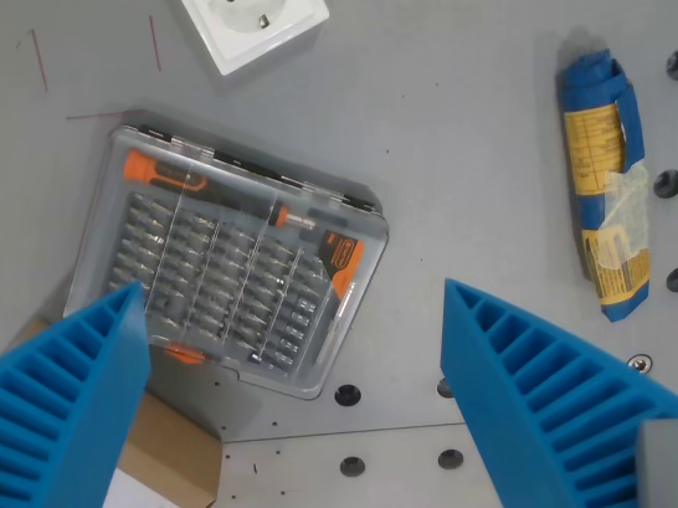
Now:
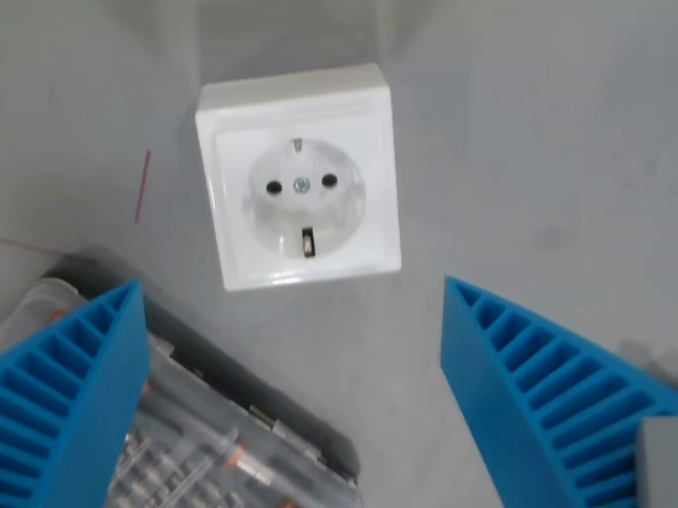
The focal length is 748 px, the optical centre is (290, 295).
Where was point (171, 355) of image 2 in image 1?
[214, 156]
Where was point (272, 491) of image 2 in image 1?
[317, 230]
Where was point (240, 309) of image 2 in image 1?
[250, 110]
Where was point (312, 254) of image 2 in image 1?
[266, 25]
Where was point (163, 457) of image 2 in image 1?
[235, 232]
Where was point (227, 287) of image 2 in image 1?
[223, 72]
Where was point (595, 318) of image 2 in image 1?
[504, 21]
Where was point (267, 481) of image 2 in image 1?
[311, 224]
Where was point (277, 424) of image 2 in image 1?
[305, 184]
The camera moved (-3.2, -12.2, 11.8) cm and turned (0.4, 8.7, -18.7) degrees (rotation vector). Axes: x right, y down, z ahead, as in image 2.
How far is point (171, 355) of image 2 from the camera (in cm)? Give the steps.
Match in image 1: (214, 156)
Lens distortion: small
With the camera's turn undone = (214, 156) rotated by (-0.4, -8.7, 18.7) degrees = (148, 122)
Shift in y = 122 - 355 = -233 px
Pixels from centre = 122 - 295 = -173 px
Depth = (focal length * move down - pixels from centre * move ahead) / shift = (748 * (-12.2) - (-173) * 11.8) / (-233) = (-9125.6 - (-2041.4)) / (-233) = -7084.2 / (-233) = 30.4 cm
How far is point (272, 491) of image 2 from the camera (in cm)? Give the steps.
Match in image 1: (317, 230)
Lens distortion: small
With the camera's turn undone = (317, 230) rotated by (-0.4, -8.7, 18.7) degrees = (224, 229)
Shift in y = 229 - 491 = -262 px
Pixels from centre = 229 - 295 = -66 px
Depth = (focal length * move down - pixels from centre * move ahead) / shift = (748 * (-12.2) - (-66) * 11.8) / (-262) = (-9125.6 - (-778.8)) / (-262) = -8346.8 / (-262) = 31.9 cm
